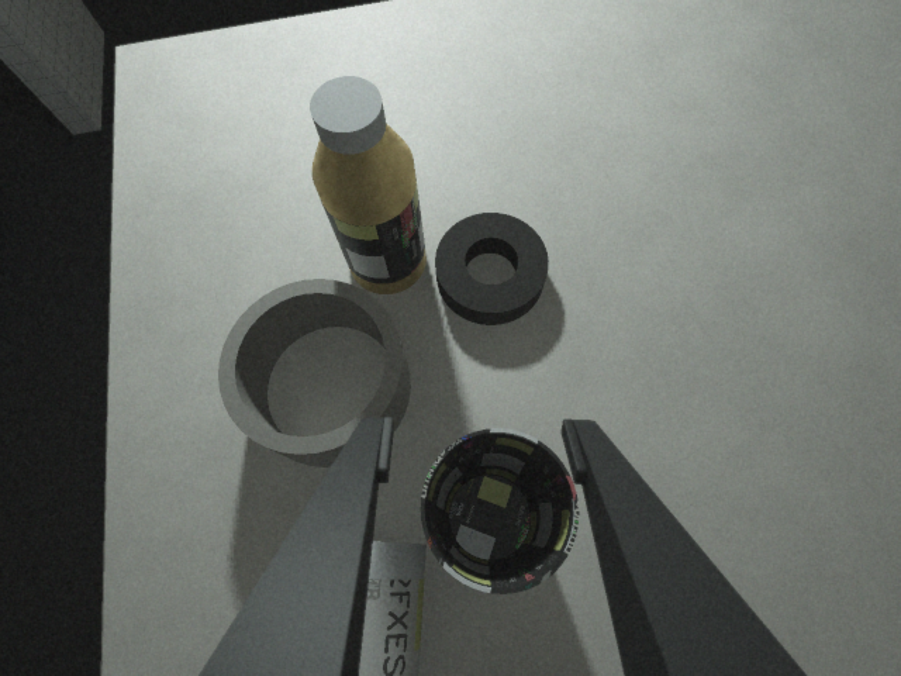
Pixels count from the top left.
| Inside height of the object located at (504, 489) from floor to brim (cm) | 8.2cm |
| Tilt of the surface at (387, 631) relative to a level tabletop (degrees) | 30° |
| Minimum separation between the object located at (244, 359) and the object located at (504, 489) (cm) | 4.2cm |
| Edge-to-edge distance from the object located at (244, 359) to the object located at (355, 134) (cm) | 1.8cm |
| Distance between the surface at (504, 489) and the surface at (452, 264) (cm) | 13.3cm |
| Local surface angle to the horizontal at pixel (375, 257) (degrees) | 90° |
